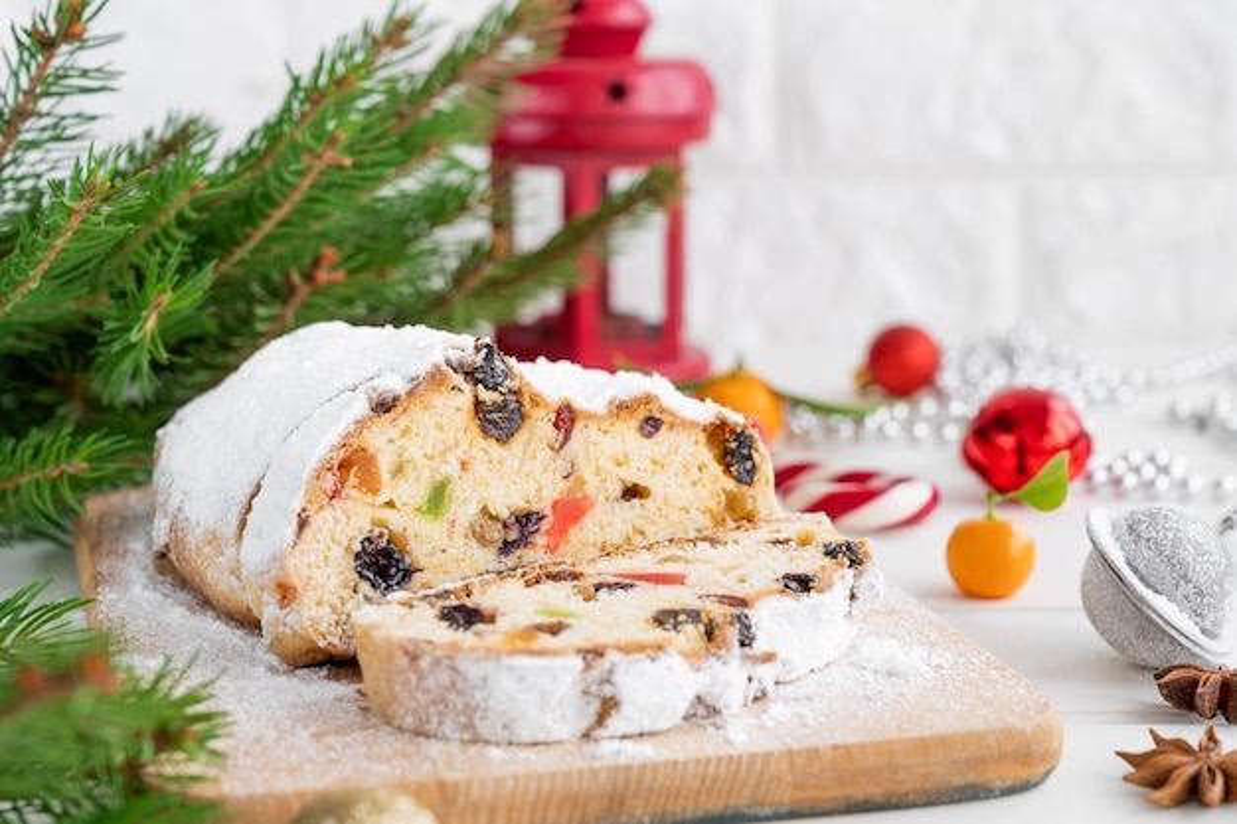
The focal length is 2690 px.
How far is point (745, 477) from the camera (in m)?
0.67
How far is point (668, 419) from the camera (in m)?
0.66
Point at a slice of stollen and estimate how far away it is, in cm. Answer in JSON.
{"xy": [619, 637], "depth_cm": 58.4}
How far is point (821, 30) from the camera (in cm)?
105.6
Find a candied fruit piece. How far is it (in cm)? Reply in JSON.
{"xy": [655, 577], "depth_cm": 62.5}
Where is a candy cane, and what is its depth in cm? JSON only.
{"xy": [854, 494], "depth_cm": 76.3}
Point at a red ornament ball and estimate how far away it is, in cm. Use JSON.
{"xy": [1024, 437], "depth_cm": 79.7}
